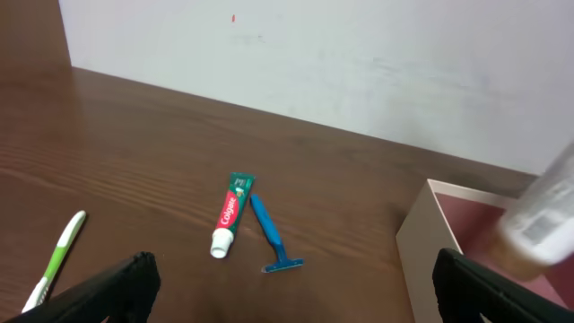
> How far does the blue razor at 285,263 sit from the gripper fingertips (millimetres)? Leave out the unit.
209
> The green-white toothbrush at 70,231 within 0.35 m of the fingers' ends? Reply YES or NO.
YES
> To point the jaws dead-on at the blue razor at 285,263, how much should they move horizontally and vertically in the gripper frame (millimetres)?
left 4, down 148
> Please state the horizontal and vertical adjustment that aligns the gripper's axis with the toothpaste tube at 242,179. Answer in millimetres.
left 63, down 120
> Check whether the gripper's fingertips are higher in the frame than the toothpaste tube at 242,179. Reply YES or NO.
NO
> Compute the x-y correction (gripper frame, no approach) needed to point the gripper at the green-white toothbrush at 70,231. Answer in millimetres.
left 208, down 108
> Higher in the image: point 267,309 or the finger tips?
the finger tips
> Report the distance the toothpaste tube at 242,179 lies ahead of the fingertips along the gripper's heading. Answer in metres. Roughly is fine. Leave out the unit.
0.27
